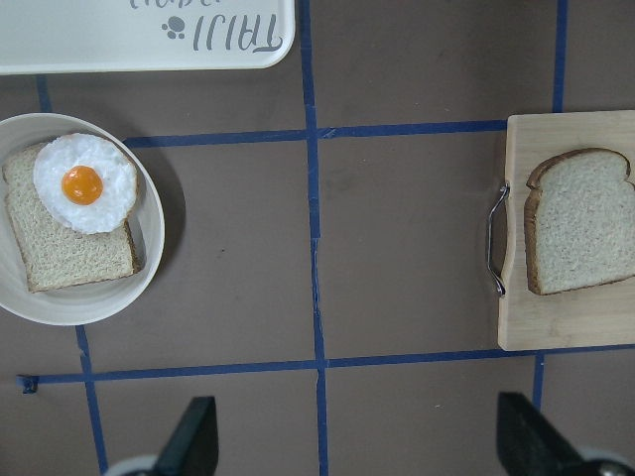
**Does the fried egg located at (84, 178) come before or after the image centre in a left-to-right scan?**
Before.

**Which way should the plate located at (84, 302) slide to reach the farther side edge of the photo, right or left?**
Right.

